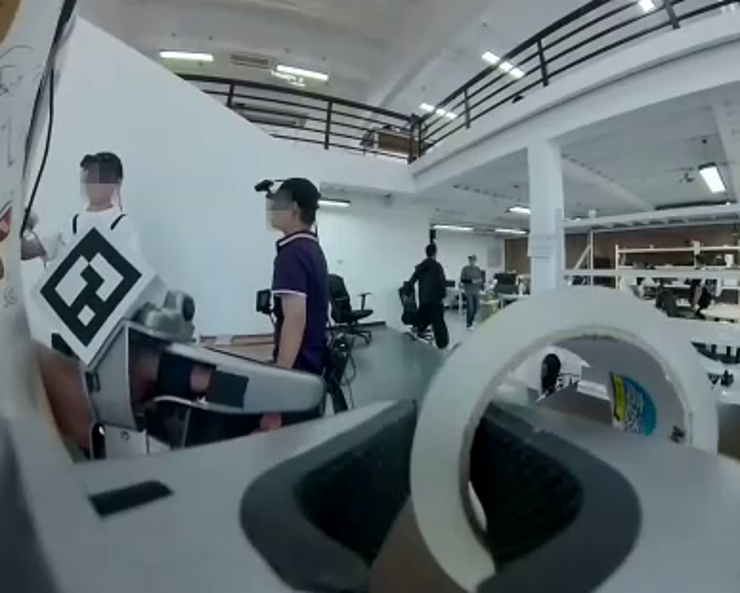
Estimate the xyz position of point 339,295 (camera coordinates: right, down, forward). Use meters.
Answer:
(-0.513, -0.013, 4.940)

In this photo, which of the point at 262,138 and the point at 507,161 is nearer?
the point at 262,138

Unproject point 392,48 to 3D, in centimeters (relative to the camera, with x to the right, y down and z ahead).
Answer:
(23.7, -536.4, 507.7)

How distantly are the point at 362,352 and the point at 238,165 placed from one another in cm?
303.3

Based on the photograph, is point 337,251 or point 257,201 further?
point 337,251

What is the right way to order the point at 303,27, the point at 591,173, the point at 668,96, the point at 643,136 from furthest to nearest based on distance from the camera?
1. the point at 303,27
2. the point at 591,173
3. the point at 643,136
4. the point at 668,96

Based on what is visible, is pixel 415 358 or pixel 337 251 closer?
pixel 415 358

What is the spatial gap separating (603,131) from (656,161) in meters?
1.931

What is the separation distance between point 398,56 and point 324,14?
177.3cm

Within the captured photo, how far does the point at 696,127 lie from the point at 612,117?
1.395 meters

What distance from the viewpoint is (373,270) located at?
18.676ft

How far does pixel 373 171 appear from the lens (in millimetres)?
4255

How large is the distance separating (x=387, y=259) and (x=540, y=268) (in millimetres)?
3646

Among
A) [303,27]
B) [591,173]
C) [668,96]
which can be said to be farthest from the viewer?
[303,27]

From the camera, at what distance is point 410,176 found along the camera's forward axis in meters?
4.480

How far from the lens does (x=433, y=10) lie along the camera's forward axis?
3643 millimetres

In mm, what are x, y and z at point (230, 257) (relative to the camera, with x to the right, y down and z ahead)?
(-1131, -295, 2316)

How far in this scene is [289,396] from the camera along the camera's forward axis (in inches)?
7.10

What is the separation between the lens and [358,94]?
6961 millimetres

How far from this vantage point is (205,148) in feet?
6.907

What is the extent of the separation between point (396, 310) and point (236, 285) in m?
3.962

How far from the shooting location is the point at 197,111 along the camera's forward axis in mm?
2021

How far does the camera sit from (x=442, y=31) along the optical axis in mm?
3601
